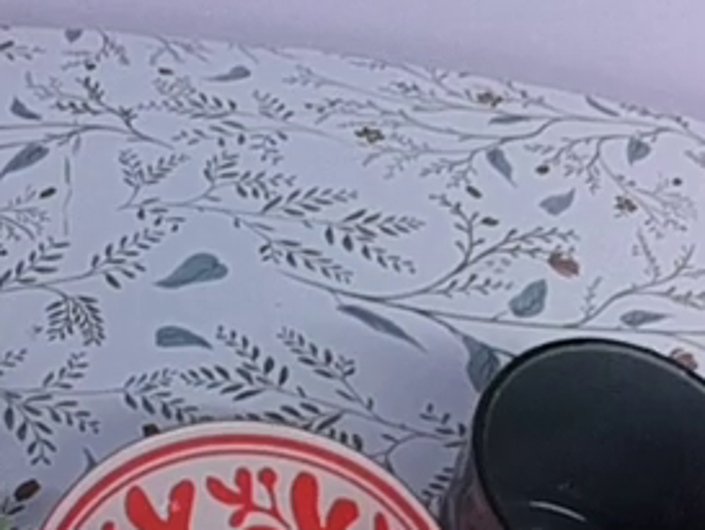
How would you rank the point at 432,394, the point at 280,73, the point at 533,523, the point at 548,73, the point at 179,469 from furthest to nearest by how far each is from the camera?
the point at 548,73, the point at 280,73, the point at 432,394, the point at 533,523, the point at 179,469

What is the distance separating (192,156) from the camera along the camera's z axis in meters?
0.436

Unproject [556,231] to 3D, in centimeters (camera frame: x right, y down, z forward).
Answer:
(10.2, -1.8, 43.4)

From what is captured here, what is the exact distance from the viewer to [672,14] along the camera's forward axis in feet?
1.715

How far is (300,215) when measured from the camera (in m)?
0.412

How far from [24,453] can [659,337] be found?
10.92 inches

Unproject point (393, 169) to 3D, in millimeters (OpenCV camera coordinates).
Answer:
(21, -49, 451)

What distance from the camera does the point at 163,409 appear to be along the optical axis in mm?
318

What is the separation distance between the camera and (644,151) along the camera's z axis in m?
0.509

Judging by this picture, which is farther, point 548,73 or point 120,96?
point 548,73

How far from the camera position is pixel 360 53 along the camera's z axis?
545 millimetres

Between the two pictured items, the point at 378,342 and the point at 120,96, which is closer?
the point at 378,342

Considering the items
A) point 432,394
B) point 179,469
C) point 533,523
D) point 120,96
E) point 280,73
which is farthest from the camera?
point 280,73

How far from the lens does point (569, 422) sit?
266mm

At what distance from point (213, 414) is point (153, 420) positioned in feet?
0.073

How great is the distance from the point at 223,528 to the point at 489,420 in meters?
0.088

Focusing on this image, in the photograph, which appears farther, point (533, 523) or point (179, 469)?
point (533, 523)

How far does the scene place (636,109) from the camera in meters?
0.545

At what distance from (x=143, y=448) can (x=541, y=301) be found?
0.709 feet

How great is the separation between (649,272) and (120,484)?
29.0cm

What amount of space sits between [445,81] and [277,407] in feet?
0.902

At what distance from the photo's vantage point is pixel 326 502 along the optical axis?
0.250m

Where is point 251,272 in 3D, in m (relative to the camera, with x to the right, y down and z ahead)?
(-0.043, 0.003, 0.379)
